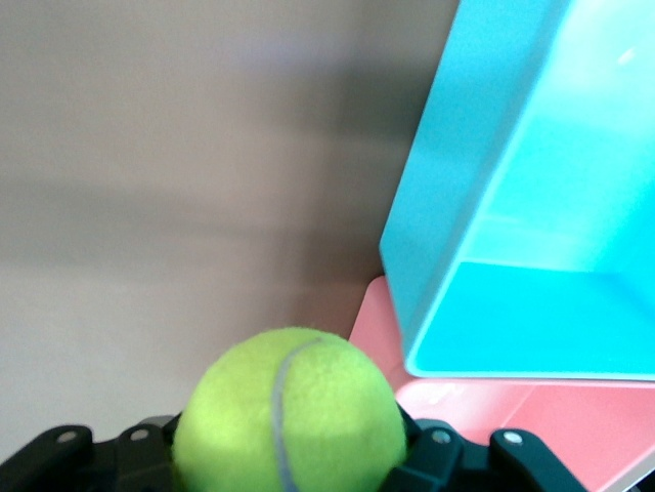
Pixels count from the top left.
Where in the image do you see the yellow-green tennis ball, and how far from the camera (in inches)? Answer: [290, 409], 3.9 inches
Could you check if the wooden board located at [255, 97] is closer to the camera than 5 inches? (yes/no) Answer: Not in the image
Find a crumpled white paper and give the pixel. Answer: Not found
